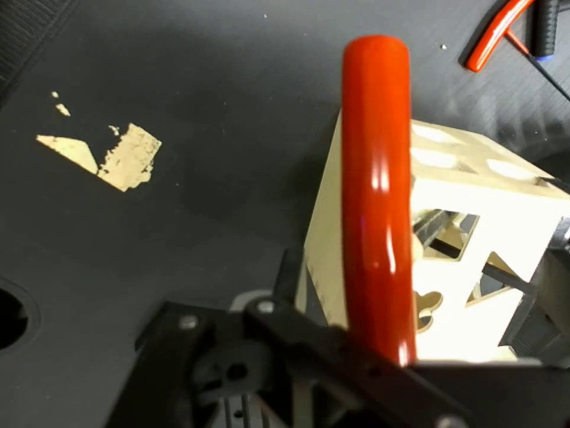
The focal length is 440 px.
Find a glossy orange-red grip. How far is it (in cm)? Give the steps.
Location: (374, 64)
Edges: (342, 201), (409, 199)
Span in pixels = √((409 − 342)² + (201 − 199)²) = 67 px
Actual span ≈ 1.7 cm
Depth = focal length × actual span / span in pixels = 440 × 1.7 / 67 = 11.2 cm
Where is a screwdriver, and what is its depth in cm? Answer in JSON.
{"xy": [512, 37], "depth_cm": 34.9}
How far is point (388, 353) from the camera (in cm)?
10.9
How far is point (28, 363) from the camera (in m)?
0.379
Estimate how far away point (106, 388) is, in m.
0.416
